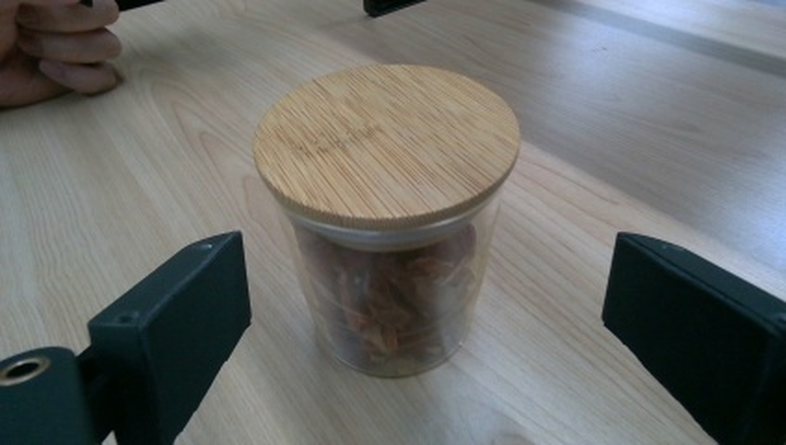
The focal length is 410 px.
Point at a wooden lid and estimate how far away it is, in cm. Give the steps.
Position in the image: (386, 145)
Edge pixels: (254, 147), (518, 147)
Apparent size = 518 - 254 = 264 px
True size ≈ 7.0 cm
Distance = focal length × true size / apparent size = 410 × 7.0 / 264 = 10.9 cm
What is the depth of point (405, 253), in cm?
9.9
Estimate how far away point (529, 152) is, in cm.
23.9
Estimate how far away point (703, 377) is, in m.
0.072
